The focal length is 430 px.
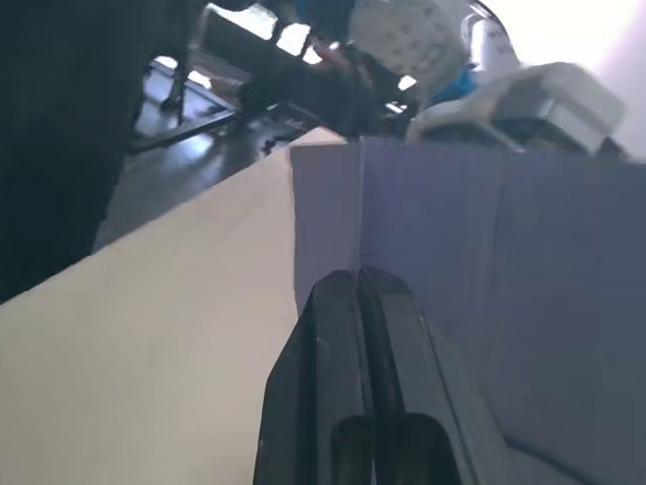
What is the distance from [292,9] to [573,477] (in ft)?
0.89

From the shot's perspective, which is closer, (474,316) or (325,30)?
(474,316)

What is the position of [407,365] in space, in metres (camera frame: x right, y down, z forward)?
(0.012, 0.018, 0.063)

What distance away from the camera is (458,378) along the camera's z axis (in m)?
0.06

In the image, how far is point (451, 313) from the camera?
4.49 inches

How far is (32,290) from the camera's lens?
6.83 inches

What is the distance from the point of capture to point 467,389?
0.06 m

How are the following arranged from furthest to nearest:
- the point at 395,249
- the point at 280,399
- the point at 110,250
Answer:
the point at 110,250, the point at 395,249, the point at 280,399

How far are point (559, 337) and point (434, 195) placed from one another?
4.7 cm

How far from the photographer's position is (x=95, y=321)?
0.17 metres

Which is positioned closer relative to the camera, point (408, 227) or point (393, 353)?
point (393, 353)

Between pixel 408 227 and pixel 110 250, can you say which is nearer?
pixel 408 227

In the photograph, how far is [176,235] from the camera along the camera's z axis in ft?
0.79

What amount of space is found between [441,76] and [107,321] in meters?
0.22

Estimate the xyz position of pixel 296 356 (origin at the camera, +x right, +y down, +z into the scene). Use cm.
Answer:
(-0.4, 1.8, 6.7)

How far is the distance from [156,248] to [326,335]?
0.18 meters

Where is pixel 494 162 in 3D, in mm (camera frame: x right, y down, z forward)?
(43, -20, 107)

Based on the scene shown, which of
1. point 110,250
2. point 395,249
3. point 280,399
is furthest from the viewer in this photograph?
point 110,250

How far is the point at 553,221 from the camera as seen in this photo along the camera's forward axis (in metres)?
0.10

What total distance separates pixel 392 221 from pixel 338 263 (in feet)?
0.06

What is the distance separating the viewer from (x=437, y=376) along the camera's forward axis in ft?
0.21

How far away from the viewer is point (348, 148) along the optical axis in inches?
4.20
